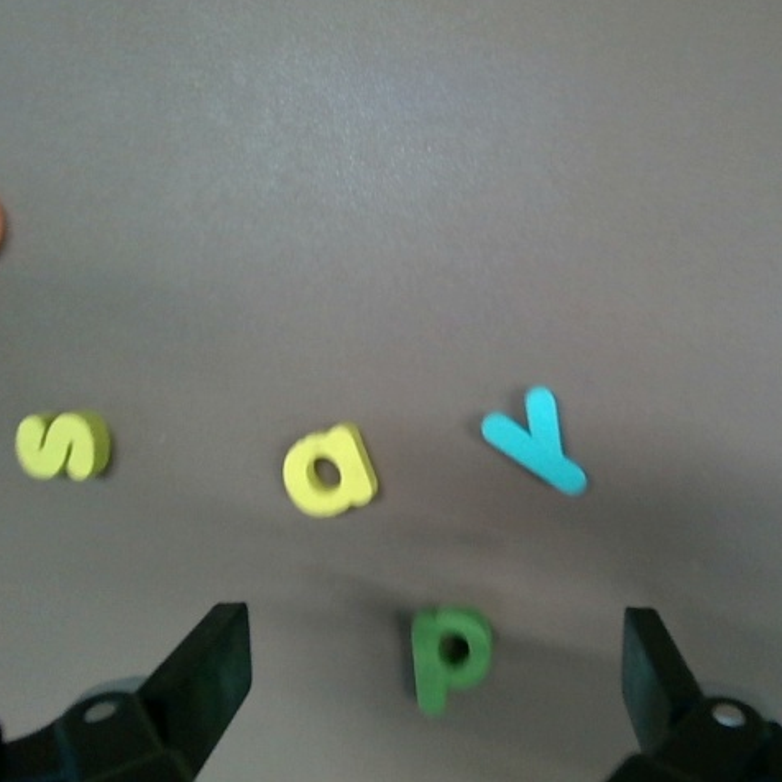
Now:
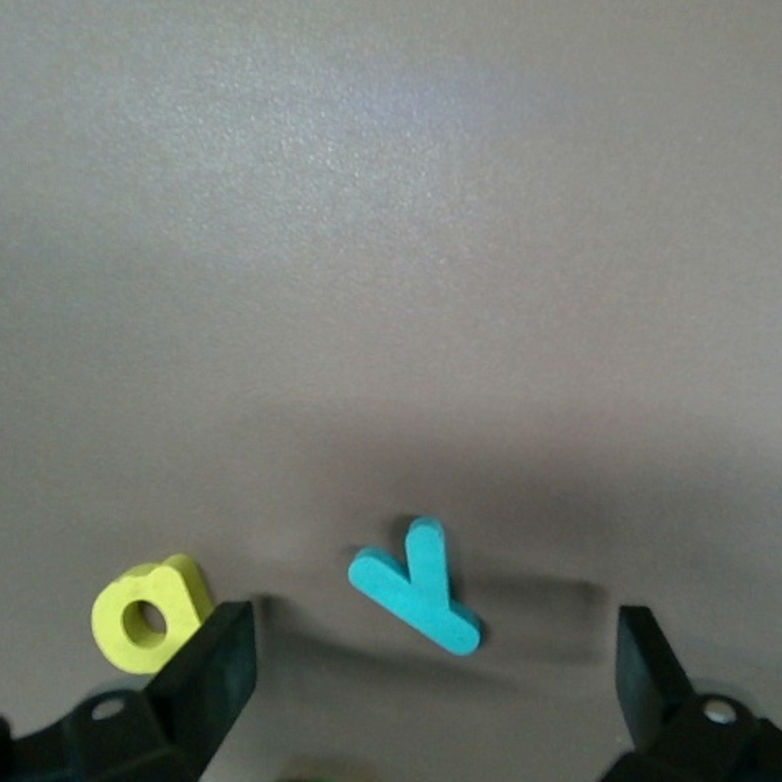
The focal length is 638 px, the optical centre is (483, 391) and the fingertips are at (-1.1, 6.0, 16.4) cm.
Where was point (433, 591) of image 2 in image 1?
[549, 441]
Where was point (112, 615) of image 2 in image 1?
[299, 468]
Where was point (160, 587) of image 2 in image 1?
[335, 446]
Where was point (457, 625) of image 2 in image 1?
[568, 467]
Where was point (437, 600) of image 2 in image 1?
[553, 449]
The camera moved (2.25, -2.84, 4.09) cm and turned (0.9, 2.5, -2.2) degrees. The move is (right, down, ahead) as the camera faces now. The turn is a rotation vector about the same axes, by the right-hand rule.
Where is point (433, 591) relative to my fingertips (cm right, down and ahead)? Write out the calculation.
Match in image 1: (549, 441)
Lens distortion: small
Corrected for the turn = (549, 441) rotated by (-0.9, -2.5, 2.2) degrees = (519, 453)
Shift in y = 453 - 591 = -138 px
Pixels from centre = 453 - 391 = 62 px
Depth = (focal length * move down - pixels from centre * move ahead) / shift = (638 * (-2.84) - 62 * 4.09) / (-138) = (-1811.92 - 253.58) / (-138) = -2065.5 / (-138) = 15.0 cm
Right of the camera = (x - centre x) * depth / focal length = (433 - 483) * 15.0 / 638 = -1.2 cm
Down from the camera = (y - centre y) * depth / focal length = (591 - 391) * 15.0 / 638 = 4.7 cm
Offset = (right, down, depth) - fingertips = (-1.2, 4.7, 15.0) - (-1.1, 6.0, 16.4) = (-0.1, -1.3, -1.4) cm
Between the fingers? maybe
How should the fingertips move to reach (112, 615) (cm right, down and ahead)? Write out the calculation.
Match in image 1: (299, 468)
Lens distortion: small
Corrected for the turn = (299, 468) rotated by (-0.9, -2.5, 2.2) degrees = (265, 472)
Shift in x = 265 - 112 = 153 px
Pixels from centre = 265 - 483 = -218 px
Depth = (focal length * move right - pixels from centre * move ahead) / shift = (638 * 2.25 - (-218) * 4.09) / 153 = (1435.5 - (-891.62)) / 153 = 2327.12 / 153 = 15.2 cm
Right of the camera ~ -9.0 cm
Down from the camera ~ 5.4 cm
Offset = (right, down, depth) - fingertips = (-9.0, 5.4, 15.2) - (-1.1, 6.0, 16.4) = (-7.9, -0.6, -1.2) cm
Between the fingers? no
